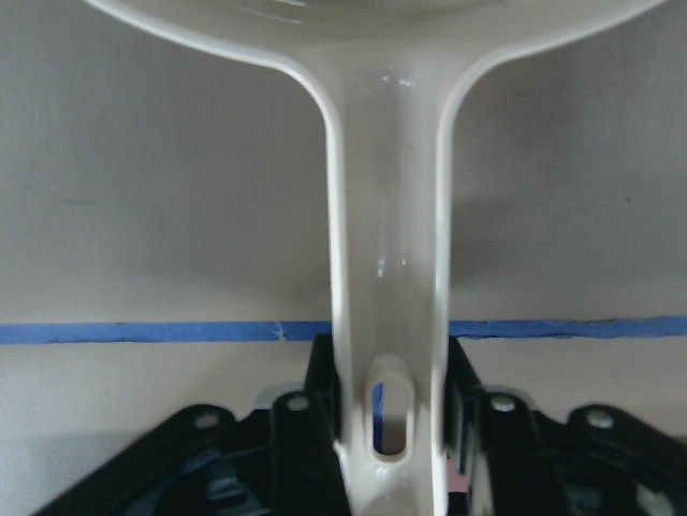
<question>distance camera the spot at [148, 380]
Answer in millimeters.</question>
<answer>Approximately 211 millimeters.</answer>
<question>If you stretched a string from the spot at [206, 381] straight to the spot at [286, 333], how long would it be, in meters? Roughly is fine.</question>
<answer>Approximately 0.04 meters.</answer>
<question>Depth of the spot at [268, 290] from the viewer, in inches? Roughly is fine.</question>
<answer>Approximately 8 inches.</answer>
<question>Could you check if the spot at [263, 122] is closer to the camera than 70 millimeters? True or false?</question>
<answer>False.</answer>
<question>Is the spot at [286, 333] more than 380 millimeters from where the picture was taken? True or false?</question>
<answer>False.</answer>
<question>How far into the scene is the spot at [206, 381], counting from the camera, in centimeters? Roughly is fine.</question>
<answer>Approximately 21 centimeters.</answer>
